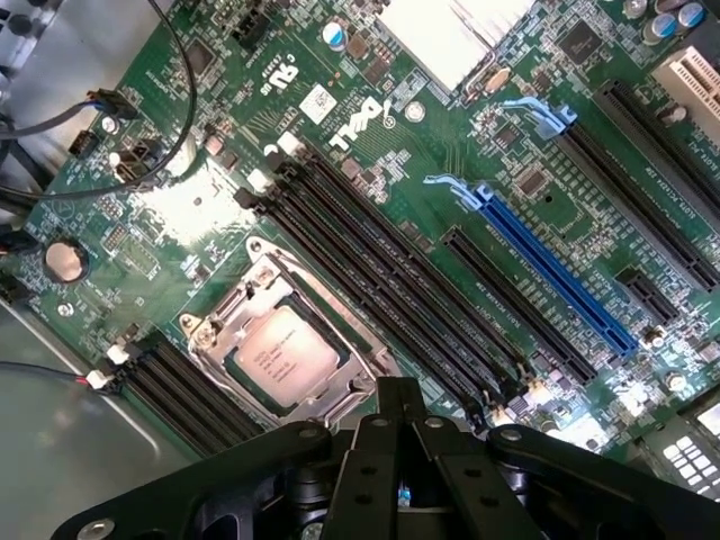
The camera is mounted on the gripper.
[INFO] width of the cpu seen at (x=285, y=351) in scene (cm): 4
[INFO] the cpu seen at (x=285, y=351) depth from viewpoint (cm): 21
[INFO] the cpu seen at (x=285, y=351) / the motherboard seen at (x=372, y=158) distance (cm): 10
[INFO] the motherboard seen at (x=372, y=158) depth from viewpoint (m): 0.19
